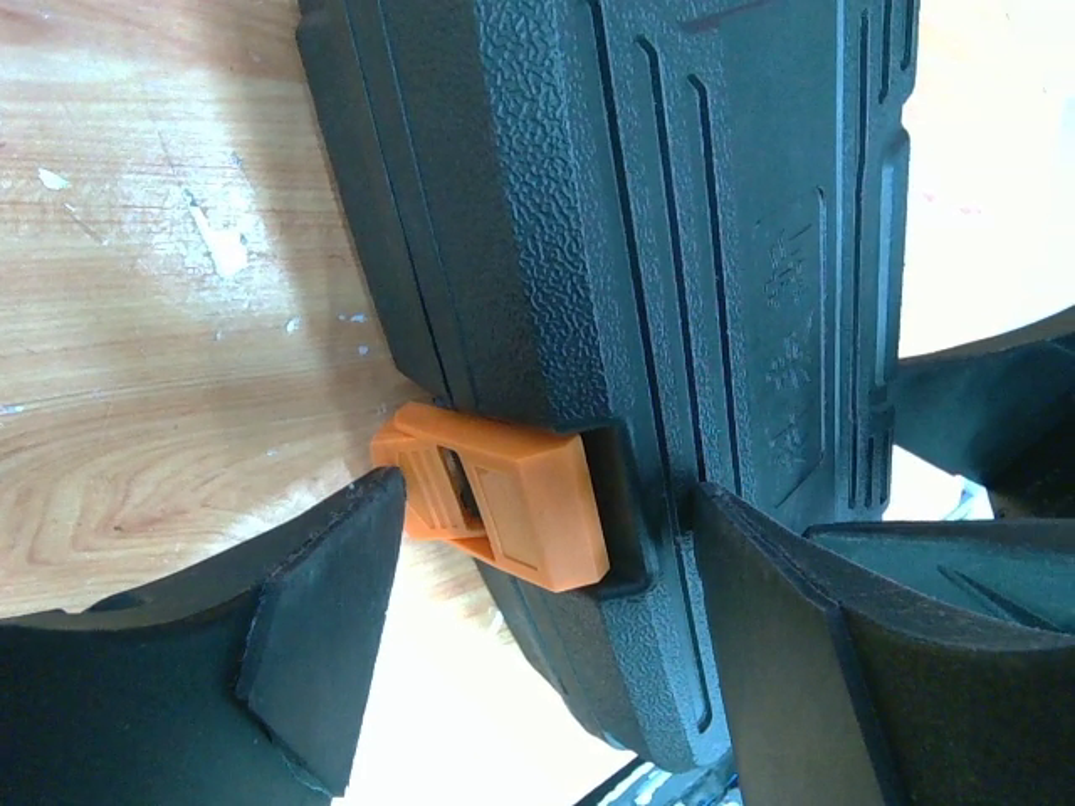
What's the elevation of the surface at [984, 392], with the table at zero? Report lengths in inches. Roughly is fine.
3in

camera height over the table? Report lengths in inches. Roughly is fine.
5in

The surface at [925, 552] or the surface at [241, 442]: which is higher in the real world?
The surface at [925, 552]

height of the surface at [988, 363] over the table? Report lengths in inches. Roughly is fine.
3in

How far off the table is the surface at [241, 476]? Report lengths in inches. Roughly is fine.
0in

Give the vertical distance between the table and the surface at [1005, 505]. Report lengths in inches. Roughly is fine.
4in

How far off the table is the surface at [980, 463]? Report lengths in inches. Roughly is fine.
3in

